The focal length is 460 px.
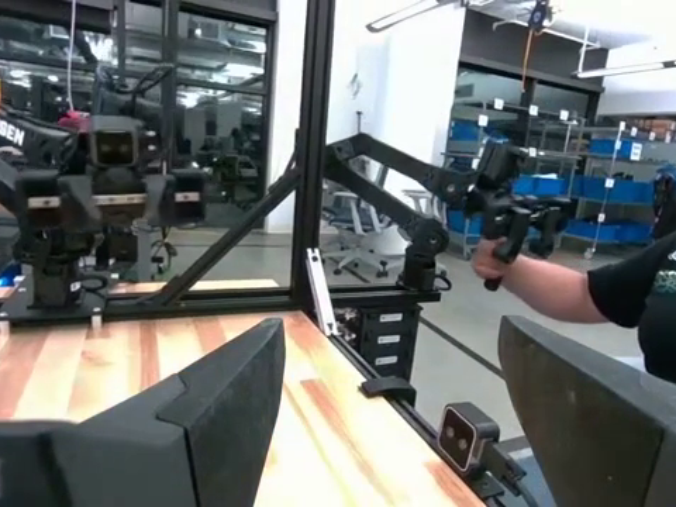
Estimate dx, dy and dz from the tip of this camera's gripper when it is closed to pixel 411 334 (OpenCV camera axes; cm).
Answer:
(12.7, 13.4, 75.5)

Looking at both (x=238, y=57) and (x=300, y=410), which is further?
(x=238, y=57)

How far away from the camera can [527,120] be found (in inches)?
196.80

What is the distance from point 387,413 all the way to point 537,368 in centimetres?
42.7

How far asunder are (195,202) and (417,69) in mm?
4313

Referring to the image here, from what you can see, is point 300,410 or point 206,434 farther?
point 300,410

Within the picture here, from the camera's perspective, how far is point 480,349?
9.082ft

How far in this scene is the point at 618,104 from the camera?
5088 mm

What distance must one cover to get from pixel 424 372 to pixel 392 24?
10.915ft

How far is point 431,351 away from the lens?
268.5 cm

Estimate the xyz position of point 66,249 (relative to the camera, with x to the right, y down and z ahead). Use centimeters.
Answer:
(-36.5, -0.5, 62.3)

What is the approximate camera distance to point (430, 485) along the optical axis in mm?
383

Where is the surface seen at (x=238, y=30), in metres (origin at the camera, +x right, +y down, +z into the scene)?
(-0.996, -2.245, 4.623)

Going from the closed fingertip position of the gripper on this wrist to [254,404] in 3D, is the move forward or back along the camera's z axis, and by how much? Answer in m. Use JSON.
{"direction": "back", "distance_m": 0.026}

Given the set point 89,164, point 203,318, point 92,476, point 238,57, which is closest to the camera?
point 92,476

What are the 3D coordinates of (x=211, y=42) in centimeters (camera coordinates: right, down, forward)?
(-125.6, -210.2, 459.7)

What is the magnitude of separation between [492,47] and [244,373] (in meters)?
5.718

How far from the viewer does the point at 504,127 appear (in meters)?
5.012

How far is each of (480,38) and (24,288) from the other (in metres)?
5.329

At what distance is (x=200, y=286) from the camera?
2.603 feet

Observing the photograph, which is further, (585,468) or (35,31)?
(35,31)

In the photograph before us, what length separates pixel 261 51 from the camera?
4.686 m

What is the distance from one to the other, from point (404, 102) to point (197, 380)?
463.3 cm

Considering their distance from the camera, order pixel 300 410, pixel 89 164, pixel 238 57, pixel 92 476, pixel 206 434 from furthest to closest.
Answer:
pixel 238 57, pixel 89 164, pixel 300 410, pixel 206 434, pixel 92 476

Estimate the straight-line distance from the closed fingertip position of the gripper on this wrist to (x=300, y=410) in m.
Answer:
0.401

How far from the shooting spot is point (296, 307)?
77.4 cm

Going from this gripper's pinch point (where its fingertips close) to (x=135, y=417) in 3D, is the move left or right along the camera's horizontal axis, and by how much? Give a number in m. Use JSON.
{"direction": "left", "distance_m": 0.041}
